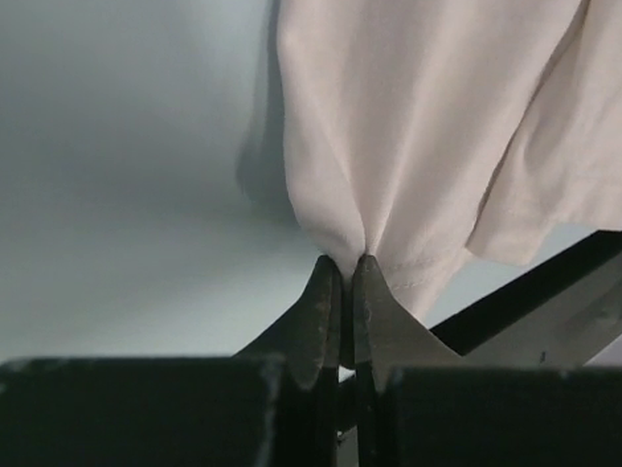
closer: point (111, 222) or point (37, 62):
Point (37, 62).
farther from viewpoint point (117, 56) vs point (605, 207):
Point (605, 207).
point (609, 351)/point (179, 171) farther from lens:
Point (609, 351).
distance camera to point (189, 70):
4.6 inches.
distance between point (609, 351) and point (189, 70):
17.4 inches.
